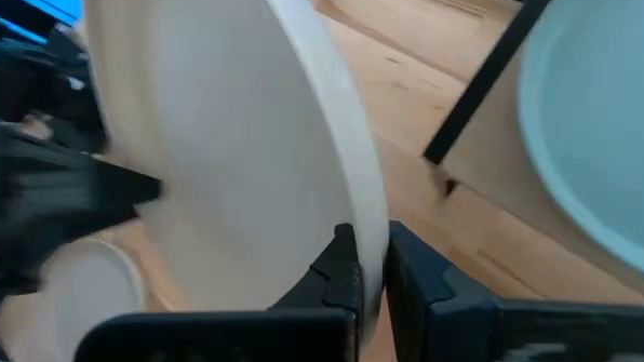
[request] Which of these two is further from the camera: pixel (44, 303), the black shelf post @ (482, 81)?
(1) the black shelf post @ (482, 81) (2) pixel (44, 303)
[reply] (2) pixel (44, 303)
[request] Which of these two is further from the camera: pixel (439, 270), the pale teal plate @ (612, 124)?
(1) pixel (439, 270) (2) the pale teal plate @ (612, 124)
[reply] (2) the pale teal plate @ (612, 124)
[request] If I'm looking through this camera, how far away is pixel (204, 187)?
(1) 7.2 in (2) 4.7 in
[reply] (1) 7.2 in
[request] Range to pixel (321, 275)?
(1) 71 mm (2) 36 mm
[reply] (1) 71 mm
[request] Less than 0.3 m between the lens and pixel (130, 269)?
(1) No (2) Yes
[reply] (1) No
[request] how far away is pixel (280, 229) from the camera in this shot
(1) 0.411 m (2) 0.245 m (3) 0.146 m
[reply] (3) 0.146 m
